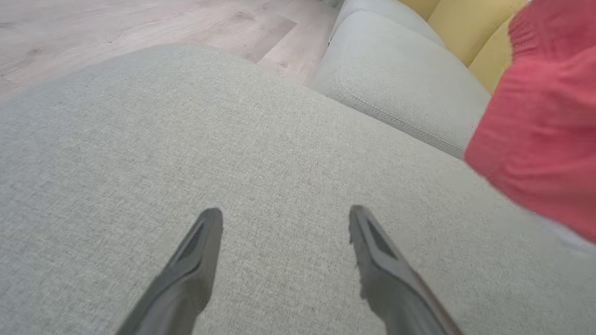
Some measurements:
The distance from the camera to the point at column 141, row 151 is 9 inches.
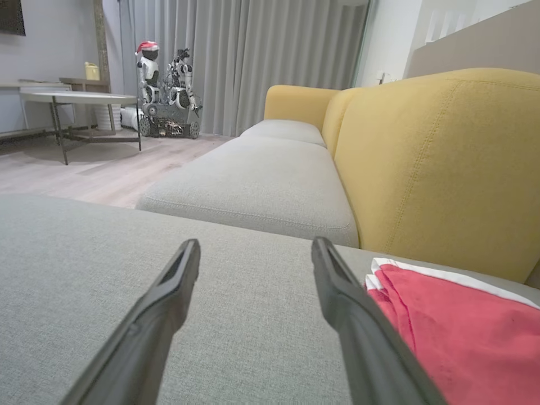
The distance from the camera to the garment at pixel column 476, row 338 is 7 inches.
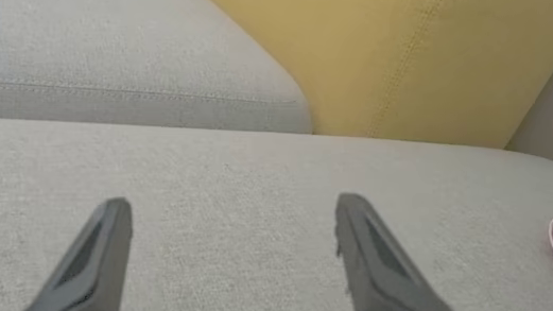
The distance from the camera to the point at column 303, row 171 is 15 inches.
